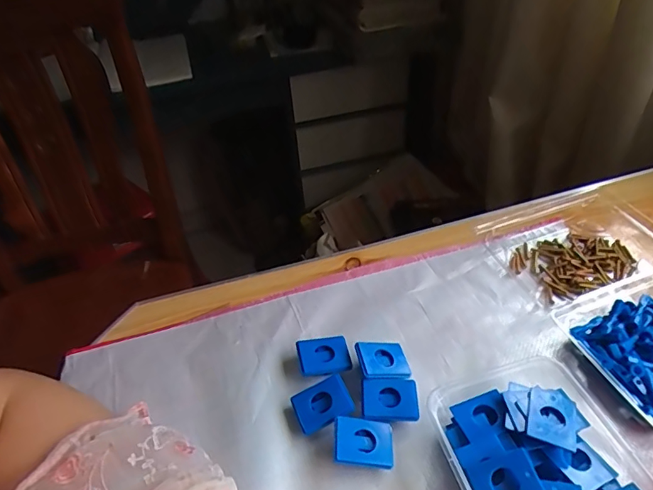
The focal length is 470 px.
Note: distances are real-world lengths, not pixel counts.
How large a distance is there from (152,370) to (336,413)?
6.80 inches

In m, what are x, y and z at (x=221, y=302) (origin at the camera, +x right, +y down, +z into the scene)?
(-0.106, 0.058, 0.473)

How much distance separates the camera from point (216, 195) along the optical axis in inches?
65.19

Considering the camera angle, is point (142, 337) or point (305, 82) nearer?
point (142, 337)

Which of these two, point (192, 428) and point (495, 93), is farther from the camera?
point (495, 93)

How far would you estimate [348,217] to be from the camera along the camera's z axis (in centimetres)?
129.8

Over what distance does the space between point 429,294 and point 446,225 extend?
110 mm

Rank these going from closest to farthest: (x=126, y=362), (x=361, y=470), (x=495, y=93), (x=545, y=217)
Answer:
(x=361, y=470) → (x=126, y=362) → (x=545, y=217) → (x=495, y=93)

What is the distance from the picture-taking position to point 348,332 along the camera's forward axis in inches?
17.17

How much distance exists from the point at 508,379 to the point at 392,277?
15.8cm

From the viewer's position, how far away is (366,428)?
355 mm

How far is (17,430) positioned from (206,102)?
3.232 feet

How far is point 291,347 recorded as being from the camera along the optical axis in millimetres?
422

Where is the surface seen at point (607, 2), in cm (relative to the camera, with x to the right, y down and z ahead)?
(42.6, -36.8, 70.9)

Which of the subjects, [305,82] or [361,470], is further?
[305,82]

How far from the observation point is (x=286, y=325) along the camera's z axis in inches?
17.39

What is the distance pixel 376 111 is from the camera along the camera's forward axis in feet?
3.967

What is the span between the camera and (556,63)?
30.88 inches

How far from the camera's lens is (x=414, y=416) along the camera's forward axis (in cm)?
36.1

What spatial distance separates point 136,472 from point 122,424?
3.9cm

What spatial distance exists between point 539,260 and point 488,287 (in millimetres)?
64

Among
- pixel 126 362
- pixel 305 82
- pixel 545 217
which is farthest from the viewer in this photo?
pixel 305 82

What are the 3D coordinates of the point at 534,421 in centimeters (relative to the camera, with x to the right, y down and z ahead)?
(14.8, 12.6, 33.4)
